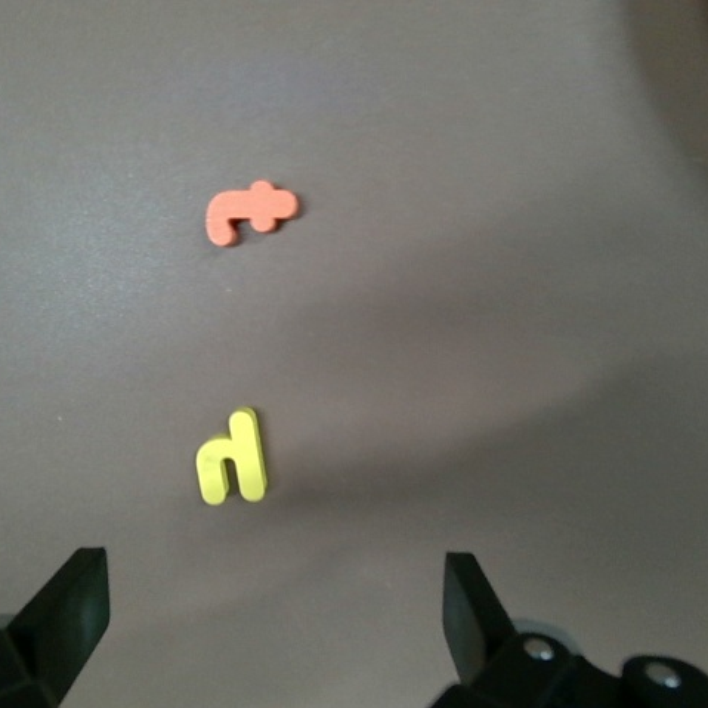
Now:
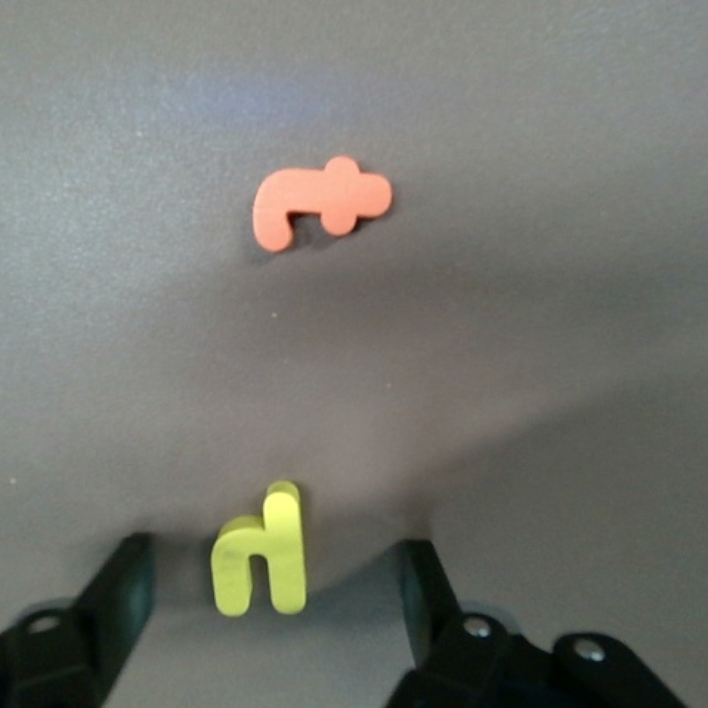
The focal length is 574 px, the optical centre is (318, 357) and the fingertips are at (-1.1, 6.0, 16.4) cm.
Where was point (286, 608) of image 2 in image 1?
[250, 496]
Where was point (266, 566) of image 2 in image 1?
[234, 466]
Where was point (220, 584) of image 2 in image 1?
[204, 481]
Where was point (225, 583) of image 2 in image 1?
[207, 480]
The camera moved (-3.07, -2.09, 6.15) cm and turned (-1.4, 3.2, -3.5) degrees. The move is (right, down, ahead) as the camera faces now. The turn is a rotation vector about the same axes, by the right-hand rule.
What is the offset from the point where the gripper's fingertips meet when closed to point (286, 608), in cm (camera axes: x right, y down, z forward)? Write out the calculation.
Match in image 1: (250, 496)
Lens distortion: small
Without the rotation = (250, 496) rotated by (1.4, -3.2, 3.5) degrees = (210, 477)
Disparity in y = 477 - 608 = -131 px
Pixels from centre = 477 - 357 = 120 px
Depth = (focal length * move down - pixels from centre * move ahead) / disparity = (574 * (-2.09) - 120 * 6.15) / (-131) = (-1199.66 - 738) / (-131) = -1937.66 / (-131) = 14.8 cm
Right of the camera = (x - centre x) * depth / focal length = (286 - 318) * 14.8 / 574 = -0.8 cm
Down from the camera = (y - centre y) * depth / focal length = (608 - 357) * 14.8 / 574 = 6.5 cm
Offset = (right, down, depth) - fingertips = (-0.8, 6.5, 14.8) - (-1.1, 6.0, 16.4) = (0.3, 0.5, -1.6) cm
Between the fingers? yes
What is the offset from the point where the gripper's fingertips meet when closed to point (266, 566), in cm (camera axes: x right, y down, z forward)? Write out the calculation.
Match in image 1: (234, 466)
Lens distortion: small
Without the rotation = (234, 466) rotated by (1.4, -3.2, 3.5) degrees = (195, 446)
Disparity in y = 446 - 566 = -120 px
Pixels from centre = 446 - 357 = 89 px
Depth = (focal length * move down - pixels from centre * move ahead) / disparity = (574 * (-2.09) - 89 * 6.15) / (-120) = (-1199.66 - 547.35) / (-120) = -1747.01 / (-120) = 14.6 cm
Right of the camera = (x - centre x) * depth / focal length = (266 - 318) * 14.6 / 574 = -1.3 cm
Down from the camera = (y - centre y) * depth / focal length = (566 - 357) * 14.6 / 574 = 5.3 cm
Offset = (right, down, depth) - fingertips = (-1.3, 5.3, 14.6) - (-1.1, 6.0, 16.4) = (-0.2, -0.7, -1.8) cm
Between the fingers? yes
